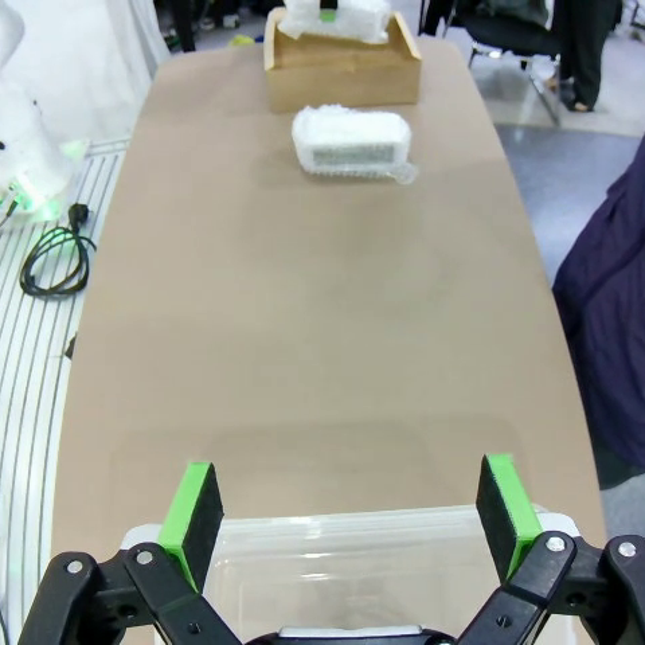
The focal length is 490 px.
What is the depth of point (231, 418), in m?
0.508
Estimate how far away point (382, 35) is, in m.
0.689
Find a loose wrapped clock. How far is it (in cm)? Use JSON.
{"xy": [351, 143], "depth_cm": 60.1}
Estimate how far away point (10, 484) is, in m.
0.595
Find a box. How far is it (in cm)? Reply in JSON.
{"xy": [341, 67], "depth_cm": 67.4}
